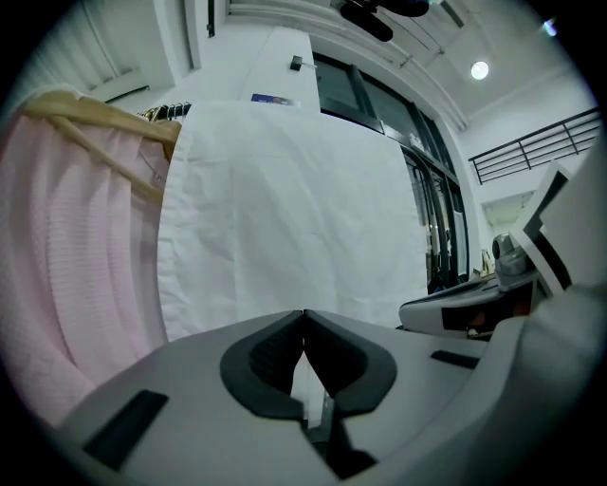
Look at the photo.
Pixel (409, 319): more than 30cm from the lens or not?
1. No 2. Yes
1
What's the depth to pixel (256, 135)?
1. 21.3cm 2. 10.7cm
1
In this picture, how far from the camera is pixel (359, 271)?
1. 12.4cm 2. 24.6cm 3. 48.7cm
2
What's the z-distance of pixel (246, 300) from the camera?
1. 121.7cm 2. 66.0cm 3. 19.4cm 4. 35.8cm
3
